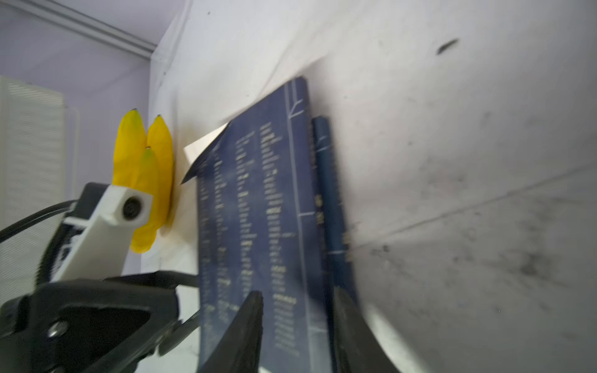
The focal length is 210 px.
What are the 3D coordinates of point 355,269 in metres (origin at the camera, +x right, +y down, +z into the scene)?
(0.030, 0.042, 0.104)

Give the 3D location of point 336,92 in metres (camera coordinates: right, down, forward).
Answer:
(0.022, -0.045, 0.113)

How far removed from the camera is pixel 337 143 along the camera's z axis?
113 mm

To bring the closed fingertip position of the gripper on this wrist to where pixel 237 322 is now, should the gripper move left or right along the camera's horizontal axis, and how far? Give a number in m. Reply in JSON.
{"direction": "left", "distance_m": 0.019}

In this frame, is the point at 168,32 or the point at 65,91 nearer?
the point at 168,32

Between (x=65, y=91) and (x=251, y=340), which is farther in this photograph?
(x=65, y=91)

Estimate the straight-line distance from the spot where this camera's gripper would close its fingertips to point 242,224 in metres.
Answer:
0.061

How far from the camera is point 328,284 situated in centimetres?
9.9

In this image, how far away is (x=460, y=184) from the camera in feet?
0.249

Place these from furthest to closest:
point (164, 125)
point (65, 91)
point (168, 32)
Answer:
point (65, 91) > point (168, 32) > point (164, 125)

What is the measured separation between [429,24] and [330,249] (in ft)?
0.326

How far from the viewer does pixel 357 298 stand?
4.04 inches

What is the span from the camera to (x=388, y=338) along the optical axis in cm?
9.2

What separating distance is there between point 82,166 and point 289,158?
1.876 ft

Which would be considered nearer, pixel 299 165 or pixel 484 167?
pixel 484 167

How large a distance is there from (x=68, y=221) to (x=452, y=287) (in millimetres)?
262

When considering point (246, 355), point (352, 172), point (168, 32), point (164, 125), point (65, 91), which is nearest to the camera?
point (246, 355)

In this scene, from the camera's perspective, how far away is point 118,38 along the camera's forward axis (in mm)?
471

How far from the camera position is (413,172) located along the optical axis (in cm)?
8.7

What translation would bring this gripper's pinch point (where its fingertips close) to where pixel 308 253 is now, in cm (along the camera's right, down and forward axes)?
(0.8, -1.7, 0.9)

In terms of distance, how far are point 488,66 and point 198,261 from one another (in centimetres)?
20.9

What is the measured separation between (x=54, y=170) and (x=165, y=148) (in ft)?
0.710

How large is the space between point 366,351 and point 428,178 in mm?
61

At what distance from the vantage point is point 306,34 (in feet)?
0.423

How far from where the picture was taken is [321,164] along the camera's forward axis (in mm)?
110

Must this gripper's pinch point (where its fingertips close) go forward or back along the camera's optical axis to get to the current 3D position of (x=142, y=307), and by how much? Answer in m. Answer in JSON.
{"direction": "forward", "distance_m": 0.029}

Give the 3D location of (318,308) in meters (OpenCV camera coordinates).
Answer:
(0.011, 0.055, 0.097)
